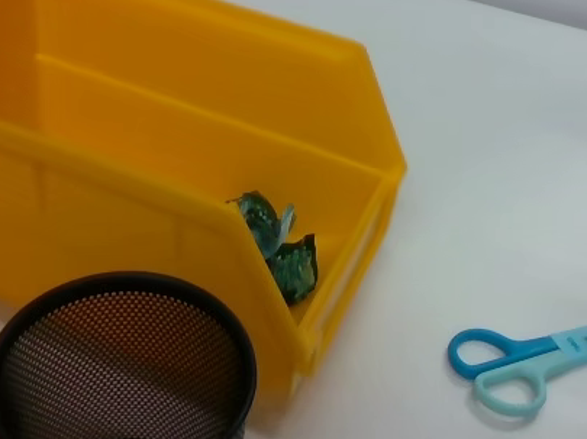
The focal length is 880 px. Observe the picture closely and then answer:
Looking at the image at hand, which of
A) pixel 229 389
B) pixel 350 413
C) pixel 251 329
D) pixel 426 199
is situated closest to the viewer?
pixel 229 389

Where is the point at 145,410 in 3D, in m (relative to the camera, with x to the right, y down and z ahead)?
(-0.058, 0.076, 0.353)

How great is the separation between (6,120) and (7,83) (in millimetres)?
20

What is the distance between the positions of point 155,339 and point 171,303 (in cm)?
2.1

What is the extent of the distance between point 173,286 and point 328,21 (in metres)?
0.411

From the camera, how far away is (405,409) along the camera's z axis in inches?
15.96

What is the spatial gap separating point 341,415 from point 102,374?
0.385 feet

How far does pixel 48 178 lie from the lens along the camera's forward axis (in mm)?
344

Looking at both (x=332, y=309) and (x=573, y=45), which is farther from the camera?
(x=573, y=45)

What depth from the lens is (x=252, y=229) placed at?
16.88 inches

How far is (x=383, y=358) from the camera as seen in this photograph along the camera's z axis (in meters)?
0.426

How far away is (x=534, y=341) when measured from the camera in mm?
436

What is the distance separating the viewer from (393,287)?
464 millimetres

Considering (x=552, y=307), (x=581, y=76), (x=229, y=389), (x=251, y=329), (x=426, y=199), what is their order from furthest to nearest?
(x=581, y=76), (x=426, y=199), (x=552, y=307), (x=251, y=329), (x=229, y=389)

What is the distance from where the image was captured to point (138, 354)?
329 millimetres

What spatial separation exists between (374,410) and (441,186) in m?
0.177

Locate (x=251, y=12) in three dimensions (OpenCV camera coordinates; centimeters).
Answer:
(-2.0, -10.0, 42.1)

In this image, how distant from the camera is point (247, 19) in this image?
0.419 metres

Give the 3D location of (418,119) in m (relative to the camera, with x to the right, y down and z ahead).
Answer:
(0.083, -0.067, 0.585)

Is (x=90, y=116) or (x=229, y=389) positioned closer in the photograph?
(x=229, y=389)

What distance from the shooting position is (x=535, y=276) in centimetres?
48.3

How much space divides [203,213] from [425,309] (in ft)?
0.580

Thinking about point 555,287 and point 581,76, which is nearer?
point 555,287
